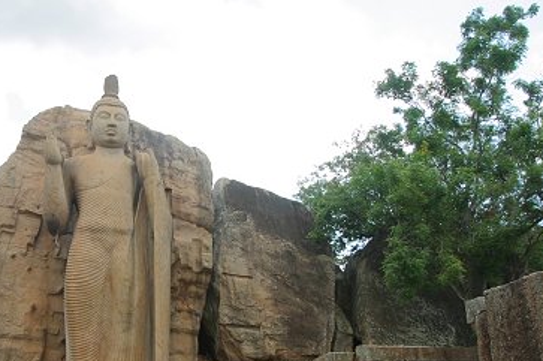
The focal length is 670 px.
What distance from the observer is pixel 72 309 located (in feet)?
40.9

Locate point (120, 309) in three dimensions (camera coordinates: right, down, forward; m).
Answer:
(-2.96, 2.53, 12.79)

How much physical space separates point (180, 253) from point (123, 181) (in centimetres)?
239

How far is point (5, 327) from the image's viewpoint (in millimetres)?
13105

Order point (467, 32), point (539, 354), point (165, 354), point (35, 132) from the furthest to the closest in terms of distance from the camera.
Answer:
1. point (467, 32)
2. point (35, 132)
3. point (165, 354)
4. point (539, 354)

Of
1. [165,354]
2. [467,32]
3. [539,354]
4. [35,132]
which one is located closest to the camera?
[539,354]

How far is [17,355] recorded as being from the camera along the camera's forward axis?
42.5ft

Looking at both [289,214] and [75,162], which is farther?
[289,214]

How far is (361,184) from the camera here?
17.3m

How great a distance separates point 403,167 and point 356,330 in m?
4.33

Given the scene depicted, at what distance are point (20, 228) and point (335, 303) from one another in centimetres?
811

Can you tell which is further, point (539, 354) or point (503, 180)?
point (503, 180)

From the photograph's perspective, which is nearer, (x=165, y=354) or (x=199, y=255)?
(x=165, y=354)

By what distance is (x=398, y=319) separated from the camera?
677 inches

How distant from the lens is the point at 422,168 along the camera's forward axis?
15.7 m

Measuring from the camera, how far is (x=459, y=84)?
17807 mm

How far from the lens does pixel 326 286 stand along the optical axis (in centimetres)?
1695

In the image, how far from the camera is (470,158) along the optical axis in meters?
16.4

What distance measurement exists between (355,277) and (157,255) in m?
6.76

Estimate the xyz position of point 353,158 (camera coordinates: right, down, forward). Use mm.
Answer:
(2460, -628, 21794)

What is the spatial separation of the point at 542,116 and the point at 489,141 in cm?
116

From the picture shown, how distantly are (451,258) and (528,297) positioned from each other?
32.5 ft

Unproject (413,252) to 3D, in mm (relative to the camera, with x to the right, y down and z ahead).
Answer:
(3069, 1630, 15438)
